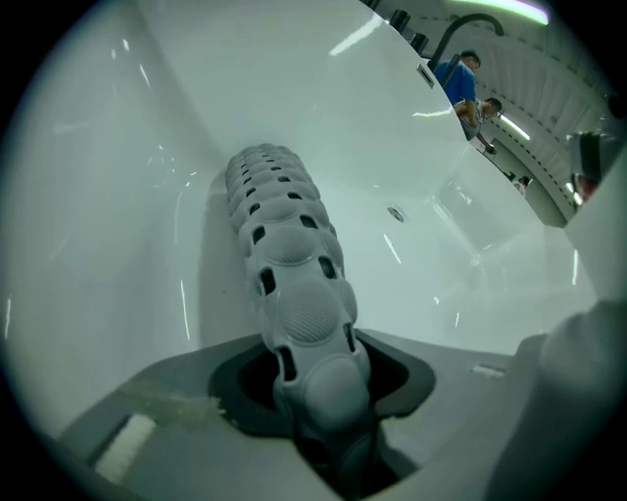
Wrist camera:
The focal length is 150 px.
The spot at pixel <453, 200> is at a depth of 0.663 m.
